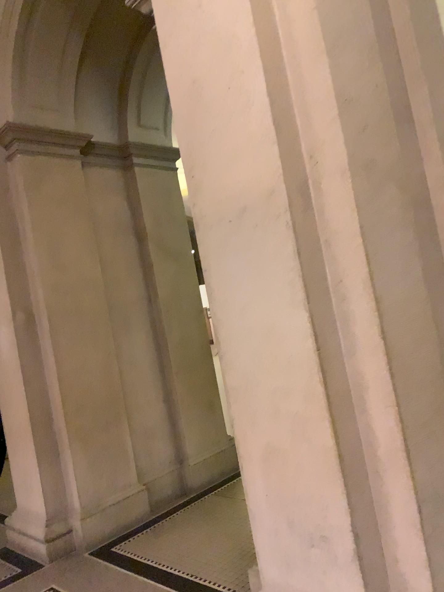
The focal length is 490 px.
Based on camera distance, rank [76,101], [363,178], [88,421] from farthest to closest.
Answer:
1. [76,101]
2. [88,421]
3. [363,178]

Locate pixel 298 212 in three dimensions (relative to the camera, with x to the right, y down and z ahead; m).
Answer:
(0.31, -0.31, 1.98)

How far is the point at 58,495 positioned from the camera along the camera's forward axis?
12.1 feet

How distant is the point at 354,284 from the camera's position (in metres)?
1.92

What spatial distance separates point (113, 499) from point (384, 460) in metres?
2.58

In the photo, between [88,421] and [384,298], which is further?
[88,421]

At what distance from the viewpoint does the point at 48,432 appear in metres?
3.74

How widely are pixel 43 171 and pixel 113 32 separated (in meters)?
1.36

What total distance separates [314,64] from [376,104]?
42 centimetres

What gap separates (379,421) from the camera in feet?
6.32

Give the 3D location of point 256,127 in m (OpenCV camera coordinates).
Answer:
(0.14, -0.65, 1.98)

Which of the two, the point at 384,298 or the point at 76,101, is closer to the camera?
the point at 384,298

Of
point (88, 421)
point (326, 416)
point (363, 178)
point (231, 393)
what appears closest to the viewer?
point (326, 416)

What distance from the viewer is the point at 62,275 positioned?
386 centimetres

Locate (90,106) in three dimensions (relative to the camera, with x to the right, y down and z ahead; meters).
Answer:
(-1.13, -1.59, 4.28)

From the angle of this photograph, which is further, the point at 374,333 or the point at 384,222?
the point at 384,222

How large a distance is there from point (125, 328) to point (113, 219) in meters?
0.99

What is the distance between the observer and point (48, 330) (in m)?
3.74

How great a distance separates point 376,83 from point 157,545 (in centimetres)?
322

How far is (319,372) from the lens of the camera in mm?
1902

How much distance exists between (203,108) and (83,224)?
223cm

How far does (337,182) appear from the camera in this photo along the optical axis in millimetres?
1955

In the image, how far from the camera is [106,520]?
148 inches
